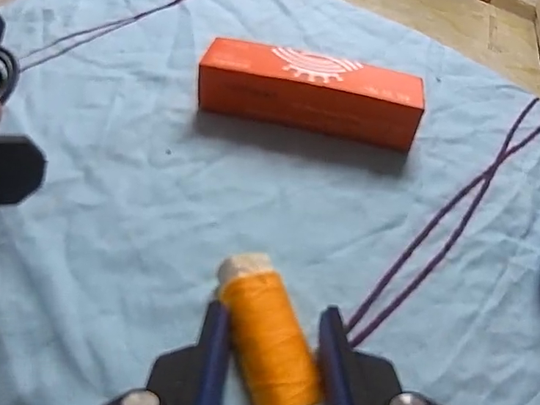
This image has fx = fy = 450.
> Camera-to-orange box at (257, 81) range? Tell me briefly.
16.9 cm, roughly.
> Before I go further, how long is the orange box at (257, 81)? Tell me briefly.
Maybe 8.9 cm.
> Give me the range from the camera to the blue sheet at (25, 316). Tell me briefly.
Roughly 12.3 cm from the viewpoint.
